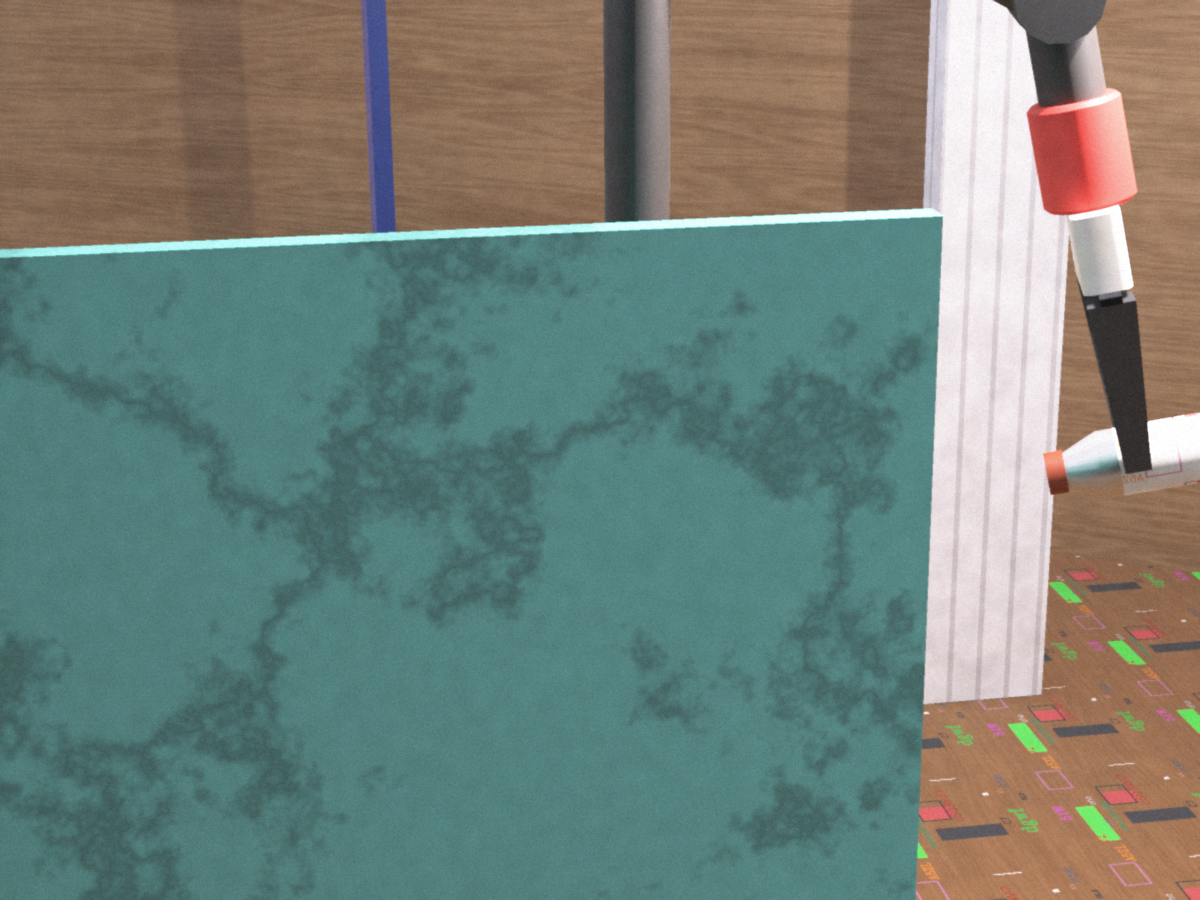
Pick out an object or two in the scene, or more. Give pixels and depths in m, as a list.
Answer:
- bottle [1106, 465]: 1.389 m

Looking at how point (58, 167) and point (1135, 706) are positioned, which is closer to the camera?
point (1135, 706)

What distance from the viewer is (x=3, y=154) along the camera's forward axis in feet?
16.894

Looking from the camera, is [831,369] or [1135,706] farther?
[1135,706]

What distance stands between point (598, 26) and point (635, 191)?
313.4cm

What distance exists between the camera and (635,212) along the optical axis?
1.361 metres

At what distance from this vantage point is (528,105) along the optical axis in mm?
4521

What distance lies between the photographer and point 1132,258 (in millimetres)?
4081

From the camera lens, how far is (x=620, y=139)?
4.426 feet

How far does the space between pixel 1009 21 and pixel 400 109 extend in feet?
5.869

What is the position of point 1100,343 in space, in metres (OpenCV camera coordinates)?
(0.331, -0.070, 1.340)

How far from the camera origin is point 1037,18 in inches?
51.23

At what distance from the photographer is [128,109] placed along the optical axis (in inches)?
195.12

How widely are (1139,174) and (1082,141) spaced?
2833 millimetres

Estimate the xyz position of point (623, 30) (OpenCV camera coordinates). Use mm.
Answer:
(15, -274, 1326)

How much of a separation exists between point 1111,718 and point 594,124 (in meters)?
1.754

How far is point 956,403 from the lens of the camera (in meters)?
3.445

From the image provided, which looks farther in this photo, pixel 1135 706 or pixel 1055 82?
pixel 1135 706
